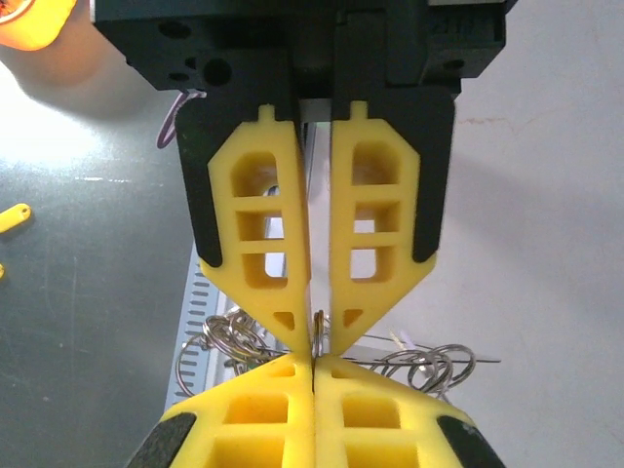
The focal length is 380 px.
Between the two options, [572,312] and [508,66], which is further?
[508,66]

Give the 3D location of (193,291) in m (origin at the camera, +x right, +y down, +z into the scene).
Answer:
(-0.132, 0.065, 0.435)

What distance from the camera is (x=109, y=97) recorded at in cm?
49.5

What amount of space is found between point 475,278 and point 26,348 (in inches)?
20.10

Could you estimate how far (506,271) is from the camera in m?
0.432

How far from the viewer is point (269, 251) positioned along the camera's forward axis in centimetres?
8.9

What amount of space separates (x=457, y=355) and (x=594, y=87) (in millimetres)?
382

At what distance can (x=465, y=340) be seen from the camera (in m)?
0.417

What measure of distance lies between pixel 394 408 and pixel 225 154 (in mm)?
61

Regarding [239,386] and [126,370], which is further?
[126,370]

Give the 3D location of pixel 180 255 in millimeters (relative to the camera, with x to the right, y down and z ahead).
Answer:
(-150, 26, 445)

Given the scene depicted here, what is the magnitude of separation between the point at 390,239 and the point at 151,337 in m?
0.406

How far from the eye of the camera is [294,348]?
0.096 meters

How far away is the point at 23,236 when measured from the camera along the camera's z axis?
0.455 metres

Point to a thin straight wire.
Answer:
(468, 360)

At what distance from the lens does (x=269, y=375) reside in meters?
0.078

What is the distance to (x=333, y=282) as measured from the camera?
92 mm

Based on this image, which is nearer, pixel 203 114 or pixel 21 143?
pixel 203 114
